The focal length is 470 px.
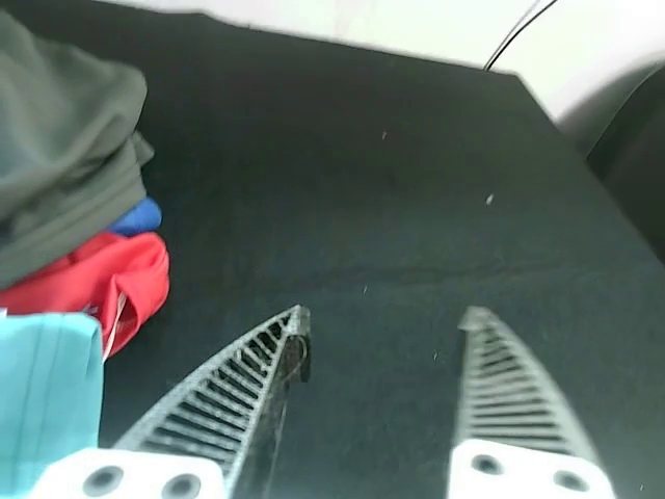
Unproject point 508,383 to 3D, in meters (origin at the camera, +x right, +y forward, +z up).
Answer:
(0.034, 0.098, -0.028)

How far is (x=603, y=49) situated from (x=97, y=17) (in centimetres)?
56.5

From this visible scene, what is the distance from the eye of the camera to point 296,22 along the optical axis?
0.49 meters

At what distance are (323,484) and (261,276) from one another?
123mm

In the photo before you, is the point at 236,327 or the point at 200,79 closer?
the point at 236,327

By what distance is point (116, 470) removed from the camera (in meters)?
0.07

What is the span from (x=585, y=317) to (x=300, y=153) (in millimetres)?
259

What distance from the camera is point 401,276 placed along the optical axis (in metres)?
0.33

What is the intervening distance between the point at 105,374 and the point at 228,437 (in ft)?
0.56

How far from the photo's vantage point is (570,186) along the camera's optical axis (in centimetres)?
48.5

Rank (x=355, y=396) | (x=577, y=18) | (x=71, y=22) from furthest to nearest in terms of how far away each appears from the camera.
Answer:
(x=577, y=18) > (x=71, y=22) > (x=355, y=396)

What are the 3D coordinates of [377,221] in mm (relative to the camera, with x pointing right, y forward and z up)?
(25, 355, 21)

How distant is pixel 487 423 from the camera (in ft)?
0.29

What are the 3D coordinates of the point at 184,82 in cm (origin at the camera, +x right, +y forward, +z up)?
(-12.9, 37.9, 13.5)

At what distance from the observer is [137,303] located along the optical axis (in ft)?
0.73

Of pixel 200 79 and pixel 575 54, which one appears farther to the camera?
pixel 575 54

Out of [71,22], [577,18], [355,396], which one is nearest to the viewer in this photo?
[355,396]

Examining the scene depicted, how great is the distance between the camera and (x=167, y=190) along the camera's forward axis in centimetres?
30.7

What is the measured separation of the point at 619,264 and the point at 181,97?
0.41m

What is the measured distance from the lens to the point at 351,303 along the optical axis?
11.84 inches

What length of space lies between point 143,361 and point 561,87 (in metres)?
0.61

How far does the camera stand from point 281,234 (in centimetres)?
31.6
